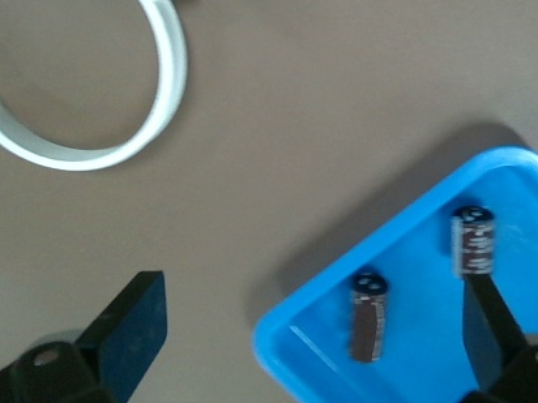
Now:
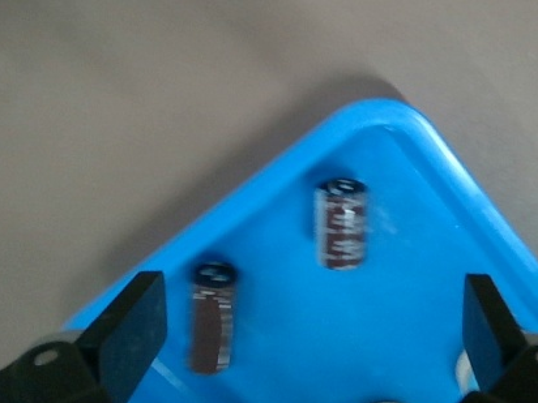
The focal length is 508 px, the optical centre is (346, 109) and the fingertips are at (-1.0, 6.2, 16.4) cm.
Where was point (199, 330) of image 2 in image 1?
[358, 328]
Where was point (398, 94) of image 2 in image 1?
[519, 139]
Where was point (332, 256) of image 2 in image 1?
[467, 271]
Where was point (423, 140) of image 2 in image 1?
out of view
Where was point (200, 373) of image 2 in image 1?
[359, 361]
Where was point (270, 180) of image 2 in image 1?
[420, 213]
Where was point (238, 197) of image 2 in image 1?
[395, 226]
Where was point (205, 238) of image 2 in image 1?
[363, 257]
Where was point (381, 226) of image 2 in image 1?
[505, 245]
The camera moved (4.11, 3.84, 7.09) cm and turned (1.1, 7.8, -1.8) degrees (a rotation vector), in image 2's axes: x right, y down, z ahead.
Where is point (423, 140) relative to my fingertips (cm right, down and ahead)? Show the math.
In image 1: out of view, so can't triangulate
Depth ≈ 27.3 cm
Right of the camera = (x - centre x) * depth / focal length = (423 - 346) * 27.3 / 508 = 4.1 cm
Down from the camera = (y - centre y) * depth / focal length = (140 - 109) * 27.3 / 508 = 1.7 cm
From the fingertips = (right, down, depth) - fingertips = (4.1, 1.7, 27.3) - (-1.0, 6.2, 16.4) = (5.1, -4.5, 10.9) cm
Between the fingers? no
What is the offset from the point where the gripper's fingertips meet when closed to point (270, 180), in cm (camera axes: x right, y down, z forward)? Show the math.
In image 1: (420, 213)
Lens distortion: small
Without the rotation = (420, 213) rotated by (-1.1, -7.8, 1.8) degrees = (347, 223)
Disparity in x = 347 - 270 = 77 px
Pixels from centre = 347 - 346 = 1 px
Depth = (focal length * move right - pixels from centre * move ahead) / disparity = (508 * 4.11 - 1 * 7.09) / 77 = (2087.88 - 7.09) / 77 = 2080.79 / 77 = 27.0 cm
Right of the camera = (x - centre x) * depth / focal length = (270 - 346) * 27.0 / 508 = -4.0 cm
Down from the camera = (y - centre y) * depth / focal length = (180 - 109) * 27.0 / 508 = 3.8 cm
From the fingertips = (right, down, depth) - fingertips = (-4.0, 3.8, 27.0) - (-1.0, 6.2, 16.4) = (-3.0, -2.4, 10.6) cm
Between the fingers? no
